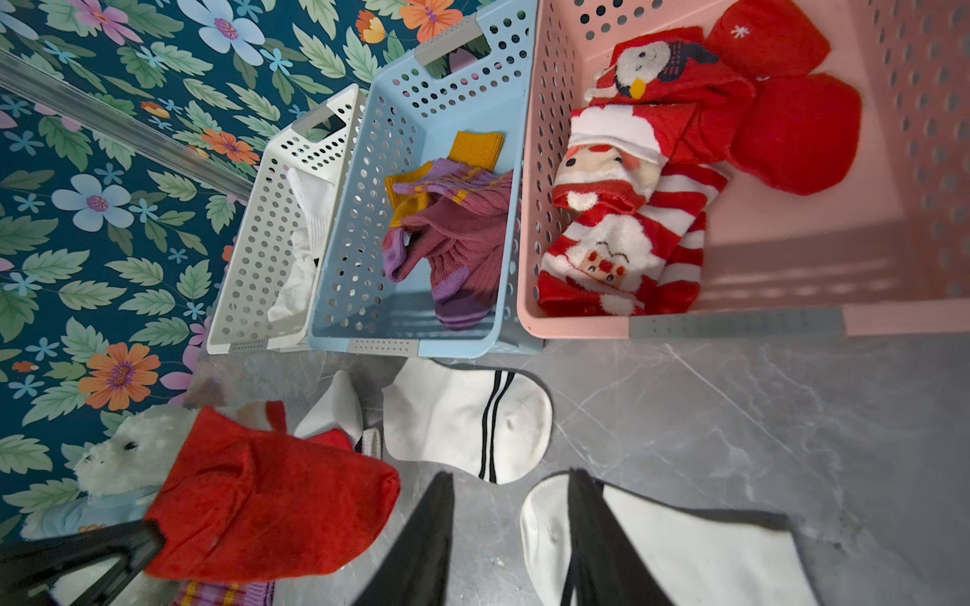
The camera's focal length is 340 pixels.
Where is the pale blue perforated plastic basket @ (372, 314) left-right relative to the gripper fingers, and how far, in m?
Answer: left by 0.140m
How far forward until the jaws are level with the pale blue perforated plastic basket, in m?
Answer: 0.252m
